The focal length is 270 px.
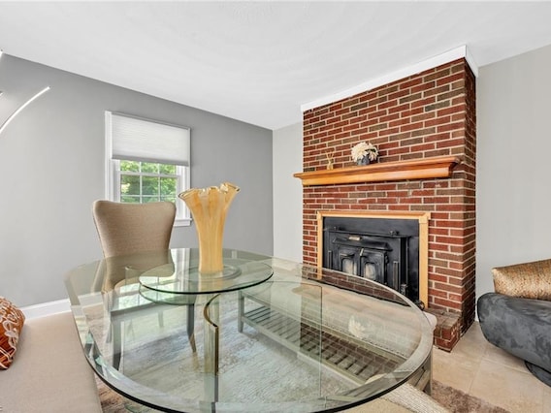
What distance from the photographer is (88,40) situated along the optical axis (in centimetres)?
210

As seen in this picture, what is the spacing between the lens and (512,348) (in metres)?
1.64

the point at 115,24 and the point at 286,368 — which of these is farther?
the point at 115,24

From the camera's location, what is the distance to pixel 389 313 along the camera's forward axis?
1.20 m

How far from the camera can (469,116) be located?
2.21 metres

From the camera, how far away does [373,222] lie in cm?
258

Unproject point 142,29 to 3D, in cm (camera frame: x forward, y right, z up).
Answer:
(196, -96, 127)

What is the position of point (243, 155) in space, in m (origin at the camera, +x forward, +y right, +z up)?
(4.03, -0.48, 0.76)

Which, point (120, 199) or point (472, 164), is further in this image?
point (120, 199)

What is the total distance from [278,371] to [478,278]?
2203 mm

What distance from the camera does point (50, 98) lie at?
2.53 meters

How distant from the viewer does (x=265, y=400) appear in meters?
0.78

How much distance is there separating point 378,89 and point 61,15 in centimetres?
257

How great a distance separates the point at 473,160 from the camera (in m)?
2.33

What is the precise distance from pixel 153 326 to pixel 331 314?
0.91m

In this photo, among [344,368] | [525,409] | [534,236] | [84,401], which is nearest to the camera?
[84,401]

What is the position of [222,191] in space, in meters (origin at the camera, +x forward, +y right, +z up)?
(1.41, -0.27, 0.08)

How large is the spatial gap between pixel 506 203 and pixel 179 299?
2.59m

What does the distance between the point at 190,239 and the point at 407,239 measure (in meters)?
2.49

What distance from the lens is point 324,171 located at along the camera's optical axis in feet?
9.44

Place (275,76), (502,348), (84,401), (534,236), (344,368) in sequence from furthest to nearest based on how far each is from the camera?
(275,76), (534,236), (502,348), (344,368), (84,401)

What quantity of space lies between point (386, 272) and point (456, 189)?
0.89 m

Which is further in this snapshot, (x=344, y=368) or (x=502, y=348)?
(x=502, y=348)
